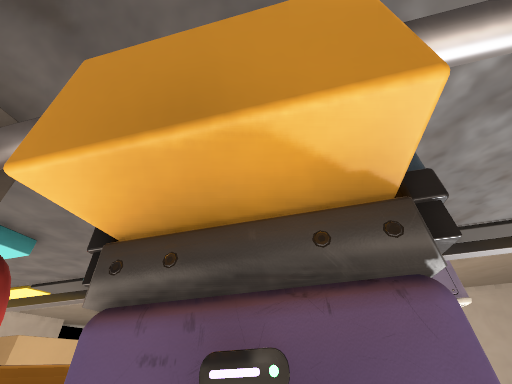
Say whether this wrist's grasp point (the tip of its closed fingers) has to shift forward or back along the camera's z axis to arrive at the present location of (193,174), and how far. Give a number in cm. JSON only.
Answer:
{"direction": "back", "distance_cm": 7.4}

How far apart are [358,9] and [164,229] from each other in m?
0.079

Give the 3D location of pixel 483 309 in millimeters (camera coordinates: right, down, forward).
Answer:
(4391, 2268, 4583)

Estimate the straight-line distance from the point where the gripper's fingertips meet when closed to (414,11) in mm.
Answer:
157

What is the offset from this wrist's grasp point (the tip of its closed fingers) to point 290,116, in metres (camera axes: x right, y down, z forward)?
(0.008, 0.013, -0.085)

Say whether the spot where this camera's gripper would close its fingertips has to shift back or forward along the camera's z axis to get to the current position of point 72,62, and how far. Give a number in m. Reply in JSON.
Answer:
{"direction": "forward", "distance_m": 0.055}

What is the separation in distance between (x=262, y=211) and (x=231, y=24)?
0.054 metres

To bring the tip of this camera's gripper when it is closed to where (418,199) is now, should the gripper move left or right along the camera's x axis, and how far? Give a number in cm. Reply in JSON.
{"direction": "right", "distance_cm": 4.8}

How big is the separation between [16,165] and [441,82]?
83 millimetres

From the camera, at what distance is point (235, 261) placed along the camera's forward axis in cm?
6.4

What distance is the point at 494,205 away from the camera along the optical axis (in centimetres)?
40.2

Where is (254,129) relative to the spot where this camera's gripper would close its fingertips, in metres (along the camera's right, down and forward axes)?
(0.001, 0.015, -0.084)

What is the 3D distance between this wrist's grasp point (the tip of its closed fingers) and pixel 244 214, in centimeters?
6.7

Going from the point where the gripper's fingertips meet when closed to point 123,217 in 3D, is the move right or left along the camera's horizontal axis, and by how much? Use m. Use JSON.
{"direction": "left", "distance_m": 0.036}

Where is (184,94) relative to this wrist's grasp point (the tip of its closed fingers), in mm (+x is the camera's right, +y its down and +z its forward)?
(-14, 6, -78)

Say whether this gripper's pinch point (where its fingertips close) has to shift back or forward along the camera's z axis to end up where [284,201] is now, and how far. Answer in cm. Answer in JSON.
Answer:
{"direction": "back", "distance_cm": 6.3}

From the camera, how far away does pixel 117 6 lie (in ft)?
0.515

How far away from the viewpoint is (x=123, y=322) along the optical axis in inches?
2.40

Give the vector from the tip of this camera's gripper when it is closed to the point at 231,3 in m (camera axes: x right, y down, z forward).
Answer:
(-0.015, -0.099, 0.030)

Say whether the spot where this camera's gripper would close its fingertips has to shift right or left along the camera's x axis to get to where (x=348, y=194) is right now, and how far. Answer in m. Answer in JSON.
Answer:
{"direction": "right", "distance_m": 0.027}
